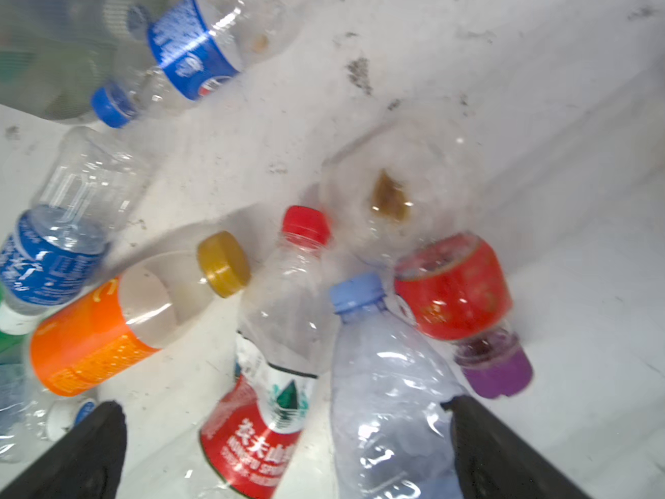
Of the two, the pale-blue-capped bottle at 382,400 and pixel 105,395, which is closest to the camera? Answer: The pale-blue-capped bottle at 382,400
What's the range from the camera to the red-labelled bottle at 255,447? Answer: 7.1 in
Relative to the camera, is pixel 253,256 nearer than pixel 340,423? Return a boolean. Answer: False
For this image, determine the depth of pixel 592,185. Answer: 8.3 in
